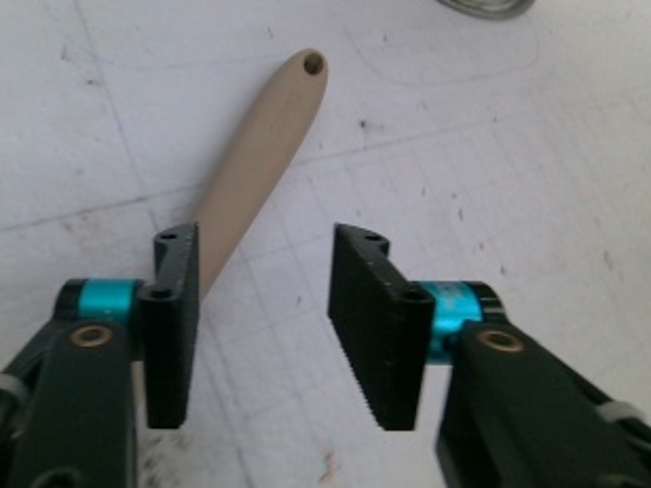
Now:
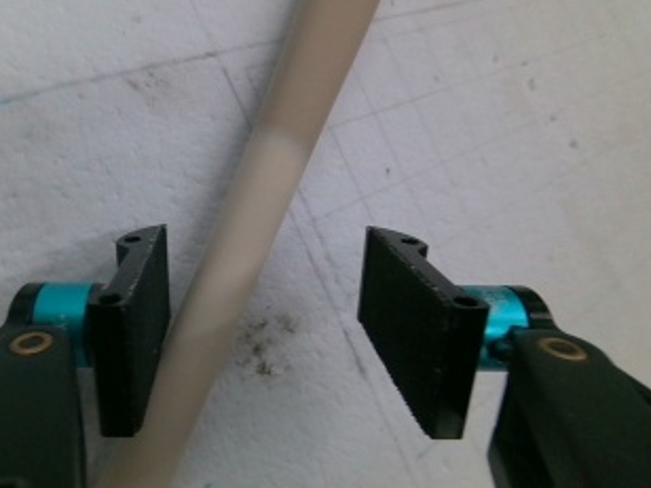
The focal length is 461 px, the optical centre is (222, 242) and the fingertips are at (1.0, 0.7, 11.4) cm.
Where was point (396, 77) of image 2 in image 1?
[317, 212]
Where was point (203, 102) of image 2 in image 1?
[128, 240]
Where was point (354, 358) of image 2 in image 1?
[244, 476]
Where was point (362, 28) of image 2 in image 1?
[284, 159]
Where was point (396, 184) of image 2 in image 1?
[307, 312]
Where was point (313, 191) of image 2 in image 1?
[222, 318]
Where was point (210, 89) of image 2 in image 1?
[135, 229]
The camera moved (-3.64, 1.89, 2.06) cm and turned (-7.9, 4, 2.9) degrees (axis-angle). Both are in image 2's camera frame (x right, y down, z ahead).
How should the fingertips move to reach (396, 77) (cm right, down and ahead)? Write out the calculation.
Match in image 1: (317, 212)
Lens distortion: small
Corrected for the turn = (317, 212) rotated by (7.9, -4, -2.9) degrees = (282, 144)
Parallax in x = 282 - 396 = -114 px
Pixels from centre = 282 - 222 = 60 px
Depth = (focal length * move right - pixels from centre * move ahead) / parallax = (461 * (-3.64) - 60 * 2.06) / (-114) = (-1678.04 - 123.6) / (-114) = -1801.64 / (-114) = 15.8 cm
Right of the camera = (x - centre x) * depth / focal length = (396 - 222) * 15.8 / 461 = 6.0 cm
Down from the camera = (y - centre y) * depth / focal length = (77 - 242) * 15.8 / 461 = -5.7 cm
From the fingertips = (right, down, depth) - fingertips = (6.0, -5.7, 15.8) - (1.0, 0.7, 11.4) = (5.0, -6.4, 4.4) cm
Would the fingertips close on that exact spot? no
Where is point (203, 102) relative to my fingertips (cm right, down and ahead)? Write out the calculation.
Match in image 1: (128, 240)
Lens distortion: small
Corrected for the turn = (128, 240) rotated by (7.9, -4, -2.9) degrees = (91, 181)
Parallax in x = 91 - 203 = -112 px
Pixels from centre = 91 - 222 = -131 px
Depth = (focal length * move right - pixels from centre * move ahead) / parallax = (461 * (-3.64) - (-131) * 2.06) / (-112) = (-1678.04 - (-269.86)) / (-112) = -1408.18 / (-112) = 12.6 cm
Right of the camera = (x - centre x) * depth / focal length = (203 - 222) * 12.6 / 461 = -0.5 cm
Down from the camera = (y - centre y) * depth / focal length = (102 - 242) * 12.6 / 461 = -3.8 cm
From the fingertips = (right, down, depth) - fingertips = (-0.5, -3.8, 12.6) - (1.0, 0.7, 11.4) = (-1.5, -4.5, 1.2) cm
Would the fingertips close on that exact spot? no
